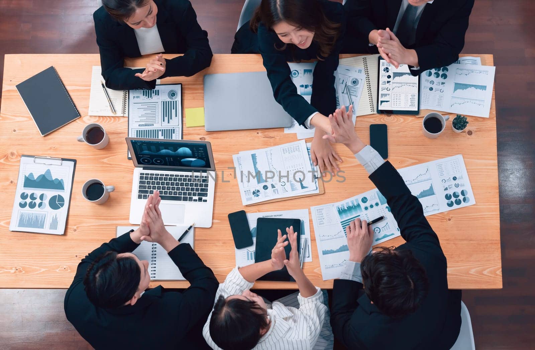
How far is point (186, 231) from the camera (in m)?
1.668
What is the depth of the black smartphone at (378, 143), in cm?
173.8
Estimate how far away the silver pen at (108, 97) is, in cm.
181.4
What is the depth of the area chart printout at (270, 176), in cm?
173.0
